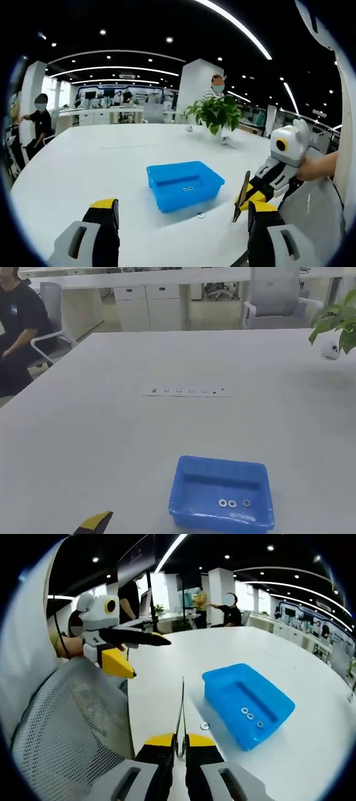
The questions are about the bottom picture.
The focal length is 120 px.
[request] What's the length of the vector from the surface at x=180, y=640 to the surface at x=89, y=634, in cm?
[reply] 51.0 cm.
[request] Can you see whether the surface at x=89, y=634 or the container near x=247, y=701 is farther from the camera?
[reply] The container near x=247, y=701.
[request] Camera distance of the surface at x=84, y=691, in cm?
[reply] 16.4 cm.
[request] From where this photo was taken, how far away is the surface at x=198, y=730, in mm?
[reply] 185 mm.
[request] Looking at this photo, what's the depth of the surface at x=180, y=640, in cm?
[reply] 60.7 cm.
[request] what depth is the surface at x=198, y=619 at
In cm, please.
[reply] 217.4 cm.
